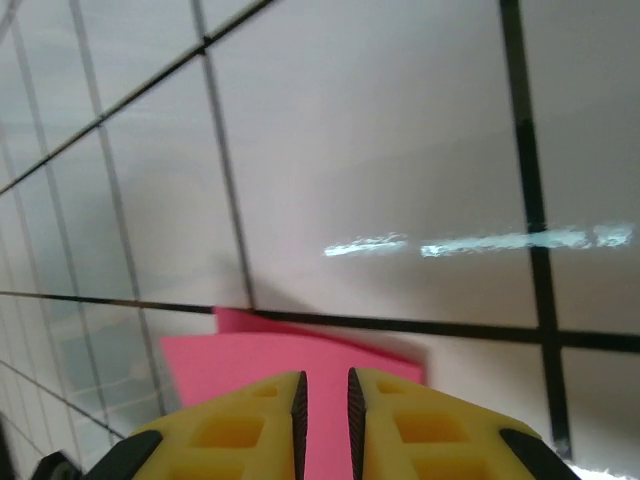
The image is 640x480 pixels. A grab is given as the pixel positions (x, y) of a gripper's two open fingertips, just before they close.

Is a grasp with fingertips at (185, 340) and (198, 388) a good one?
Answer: No

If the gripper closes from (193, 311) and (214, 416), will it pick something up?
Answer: Yes

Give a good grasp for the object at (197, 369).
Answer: [[199, 308], [227, 416]]

